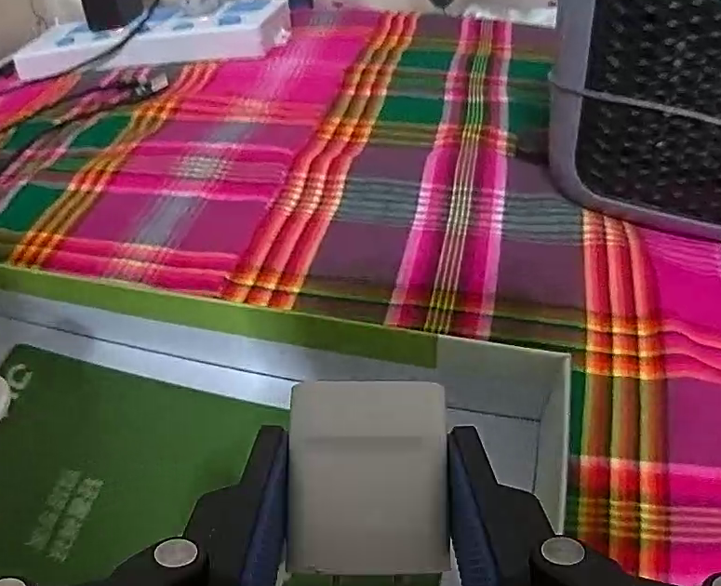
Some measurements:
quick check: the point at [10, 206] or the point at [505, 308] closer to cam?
The point at [505, 308]

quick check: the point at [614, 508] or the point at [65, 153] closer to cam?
The point at [614, 508]

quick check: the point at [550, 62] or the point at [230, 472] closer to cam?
The point at [230, 472]

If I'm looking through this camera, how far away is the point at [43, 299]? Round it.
Roughly 8in

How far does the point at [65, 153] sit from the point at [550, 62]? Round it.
Roughly 13in

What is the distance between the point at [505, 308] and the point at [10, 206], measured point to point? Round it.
Roughly 11in

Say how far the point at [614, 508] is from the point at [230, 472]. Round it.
Roughly 5in

